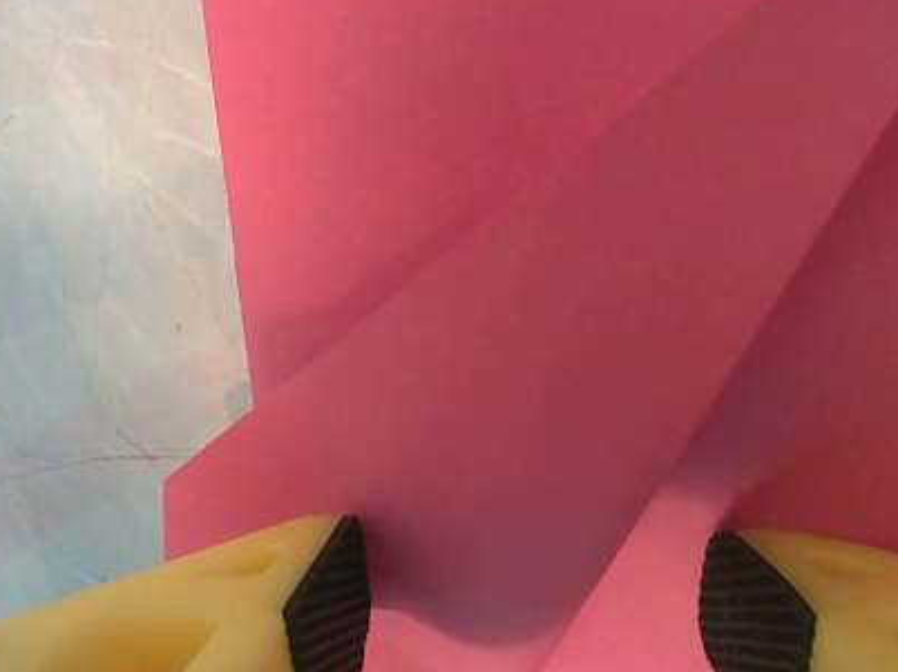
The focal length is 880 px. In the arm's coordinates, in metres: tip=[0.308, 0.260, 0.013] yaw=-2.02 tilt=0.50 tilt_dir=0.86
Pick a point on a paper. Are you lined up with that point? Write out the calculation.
Paper: pixel (724, 271)
Where the gripper would land: (548, 559)
Offset right in the picture ≈ 0.017 m
Offset up in the picture ≈ 0.035 m
Picture right, in the arm's axes = (cos(yaw), sin(yaw)) = (cos(-2.02), sin(-2.02)) = (-0.434, -0.901)
Picture up, in the arm's axes = (-sin(yaw), cos(yaw)) = (0.901, -0.434)
Move = offset right × picture right + offset up × picture up = 0.017 × (-0.434, -0.901) + 0.035 × (0.901, -0.434) = (0.024, -0.031) m
Target = tip + move = (0.308, 0.260) + (0.024, -0.031) = (0.332, 0.229) m
Distance to move = √(0.024² + (-0.031)²) = 0.039 m
Lined up (within 0.02 m)? 0.039 ≥ 0.02, so no
